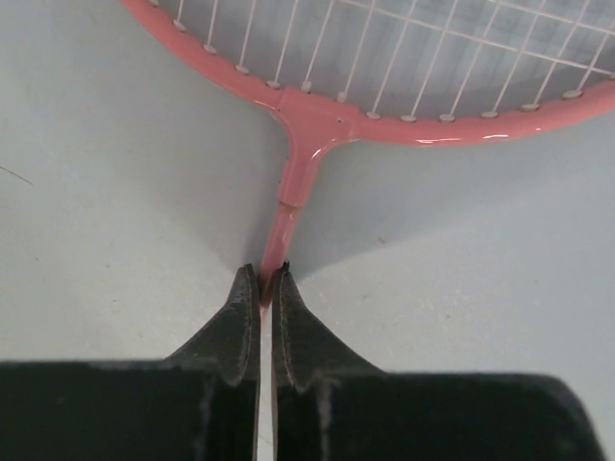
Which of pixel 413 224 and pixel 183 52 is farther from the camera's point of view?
pixel 413 224

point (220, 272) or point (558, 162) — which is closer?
point (558, 162)

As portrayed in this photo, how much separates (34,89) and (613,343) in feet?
0.67

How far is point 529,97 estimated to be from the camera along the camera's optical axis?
11.7 cm

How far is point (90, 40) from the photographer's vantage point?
12.2 cm

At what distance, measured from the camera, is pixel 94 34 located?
12.1 centimetres

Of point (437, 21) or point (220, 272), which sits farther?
point (220, 272)

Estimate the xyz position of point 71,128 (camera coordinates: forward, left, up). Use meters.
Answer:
(0.135, 0.077, 0.033)

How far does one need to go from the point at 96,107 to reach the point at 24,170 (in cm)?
4.0

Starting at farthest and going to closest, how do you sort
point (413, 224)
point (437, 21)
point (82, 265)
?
point (82, 265) > point (413, 224) > point (437, 21)

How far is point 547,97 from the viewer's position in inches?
4.58

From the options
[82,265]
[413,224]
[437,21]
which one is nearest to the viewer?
[437,21]

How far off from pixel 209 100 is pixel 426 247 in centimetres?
8.1

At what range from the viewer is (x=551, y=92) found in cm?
11.6

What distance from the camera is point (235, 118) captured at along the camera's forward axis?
0.420 feet

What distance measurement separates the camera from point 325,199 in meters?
0.14

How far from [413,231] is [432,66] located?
1.91 inches

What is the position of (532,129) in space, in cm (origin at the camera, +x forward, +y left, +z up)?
(11.5, -5.7, 2.6)

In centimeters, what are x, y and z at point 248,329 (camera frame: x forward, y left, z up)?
(9.2, 1.3, -2.1)

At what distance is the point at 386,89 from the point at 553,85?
41 mm

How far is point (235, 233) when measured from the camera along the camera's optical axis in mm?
146

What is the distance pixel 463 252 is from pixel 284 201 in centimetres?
5.9

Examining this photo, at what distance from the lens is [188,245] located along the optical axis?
0.493ft
